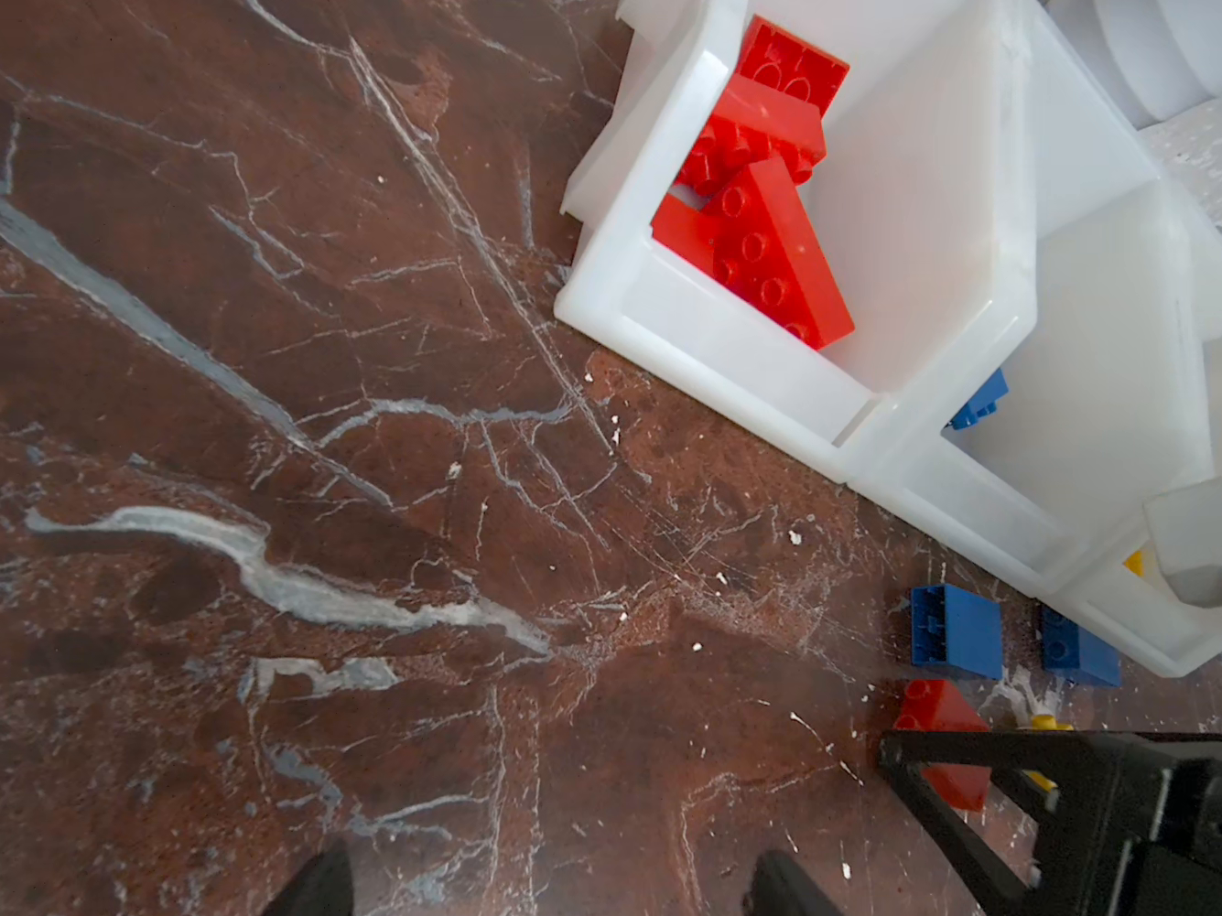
the blue lego at [958, 627] camera range:
10.0in.
true width of the blue lego at [958, 627]:
1.5in.
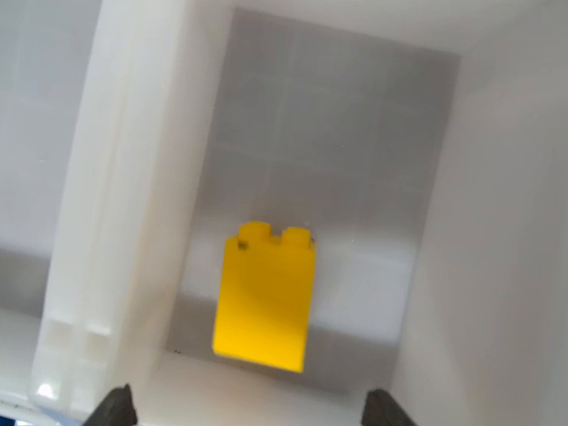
the adjacent small yellow plastic brick at [263, 313] camera range:
5.4in.
true width of the adjacent small yellow plastic brick at [263, 313]:
1.3in.
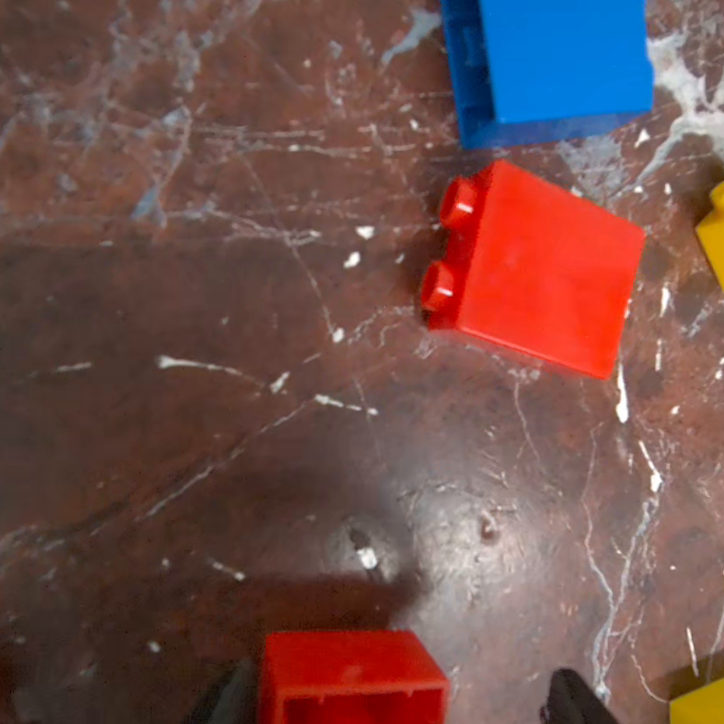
the blue brick at [540, 0] camera range:
3.9in.
true width of the red square lego at [529, 285]:
1.6in.
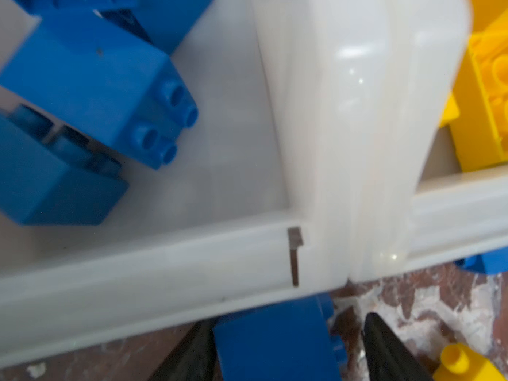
the blue lego at [281, 356] camera range:
3.3in.
true width of the blue brick at [96, 76]:
1.2in.
